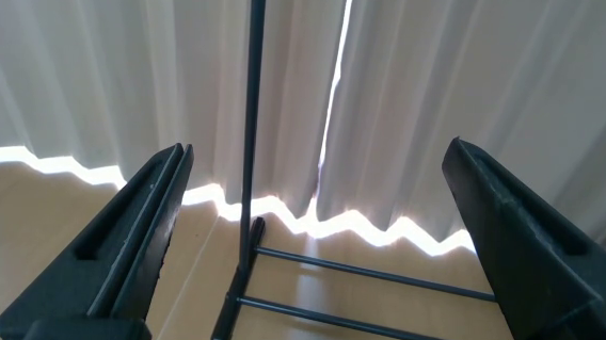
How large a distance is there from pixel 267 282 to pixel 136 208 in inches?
30.56

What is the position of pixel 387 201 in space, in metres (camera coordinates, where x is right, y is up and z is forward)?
(0.238, -0.091, 0.999)

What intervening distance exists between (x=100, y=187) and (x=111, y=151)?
116 mm

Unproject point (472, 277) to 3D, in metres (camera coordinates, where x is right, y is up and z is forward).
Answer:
(0.463, -0.297, 0.967)

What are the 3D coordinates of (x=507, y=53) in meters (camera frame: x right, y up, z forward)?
(0.431, 0.247, 0.743)

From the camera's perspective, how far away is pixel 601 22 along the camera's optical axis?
0.69 m

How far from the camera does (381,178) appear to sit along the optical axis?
969mm

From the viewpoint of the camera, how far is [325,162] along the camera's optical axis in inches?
37.64

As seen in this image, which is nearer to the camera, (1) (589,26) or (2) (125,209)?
(2) (125,209)

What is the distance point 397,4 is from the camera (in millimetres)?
727

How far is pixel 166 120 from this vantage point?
3.208ft

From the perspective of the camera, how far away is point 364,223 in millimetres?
1062

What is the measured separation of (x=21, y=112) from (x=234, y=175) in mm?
698

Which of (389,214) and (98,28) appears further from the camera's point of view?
(389,214)

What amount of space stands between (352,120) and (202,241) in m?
0.52

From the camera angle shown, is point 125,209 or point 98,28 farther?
point 98,28

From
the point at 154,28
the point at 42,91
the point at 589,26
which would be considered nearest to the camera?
the point at 589,26

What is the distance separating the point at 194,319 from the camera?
76.8 cm

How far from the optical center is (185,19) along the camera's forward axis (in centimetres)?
79.7

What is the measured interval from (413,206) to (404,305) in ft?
0.93

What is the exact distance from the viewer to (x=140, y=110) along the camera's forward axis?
964 mm

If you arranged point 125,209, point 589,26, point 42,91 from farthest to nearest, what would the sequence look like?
point 42,91, point 589,26, point 125,209

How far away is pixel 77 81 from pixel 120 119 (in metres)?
0.15
